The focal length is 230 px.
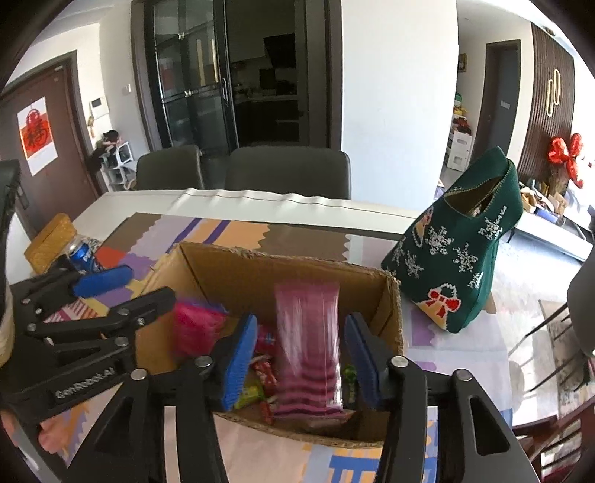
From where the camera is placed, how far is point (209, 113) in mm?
1305

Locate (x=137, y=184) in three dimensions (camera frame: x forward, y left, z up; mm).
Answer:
(790, 725, 316)

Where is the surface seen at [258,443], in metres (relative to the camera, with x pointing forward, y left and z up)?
(0.201, 0.051, -0.222)

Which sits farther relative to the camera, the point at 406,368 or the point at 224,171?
the point at 224,171

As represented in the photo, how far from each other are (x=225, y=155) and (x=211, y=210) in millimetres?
1185

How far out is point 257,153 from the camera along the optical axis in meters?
0.602

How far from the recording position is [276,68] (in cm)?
256.3

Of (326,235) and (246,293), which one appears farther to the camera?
(326,235)

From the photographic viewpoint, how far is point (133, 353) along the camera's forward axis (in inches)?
3.08

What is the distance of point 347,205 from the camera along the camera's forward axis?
0.554 m

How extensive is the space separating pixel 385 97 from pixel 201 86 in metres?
1.202

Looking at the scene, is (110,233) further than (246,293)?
Yes

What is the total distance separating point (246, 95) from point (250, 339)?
3725 millimetres

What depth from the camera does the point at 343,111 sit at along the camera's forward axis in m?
1.012

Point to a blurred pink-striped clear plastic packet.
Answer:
(308, 346)

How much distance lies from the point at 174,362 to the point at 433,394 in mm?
273

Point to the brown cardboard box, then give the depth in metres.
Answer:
(394, 297), 0.178 metres

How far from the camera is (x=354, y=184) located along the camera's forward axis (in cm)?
131.0

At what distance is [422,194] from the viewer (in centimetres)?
122.4
